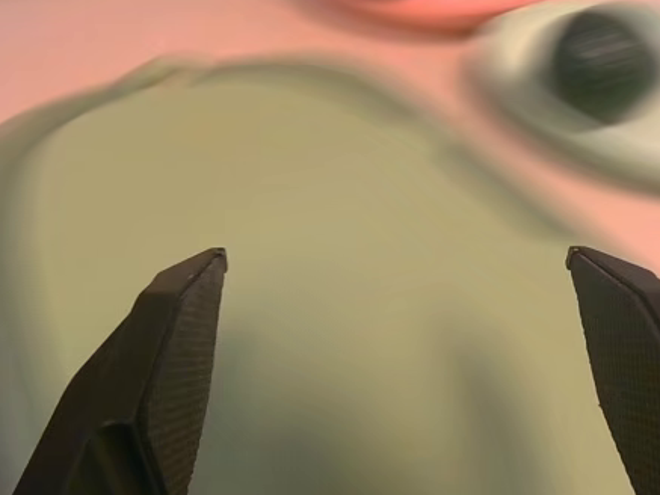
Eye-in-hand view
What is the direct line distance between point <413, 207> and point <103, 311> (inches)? 4.7 inches.
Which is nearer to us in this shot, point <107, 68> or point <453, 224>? Point <453, 224>.
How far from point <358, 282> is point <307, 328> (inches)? 1.1 inches.
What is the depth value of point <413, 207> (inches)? 9.3 inches.
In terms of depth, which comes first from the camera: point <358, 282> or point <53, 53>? Point <358, 282>.
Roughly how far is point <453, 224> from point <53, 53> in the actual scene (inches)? 9.1 inches.
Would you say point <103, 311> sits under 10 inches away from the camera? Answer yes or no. Yes.
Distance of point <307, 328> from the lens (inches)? 7.5 inches.
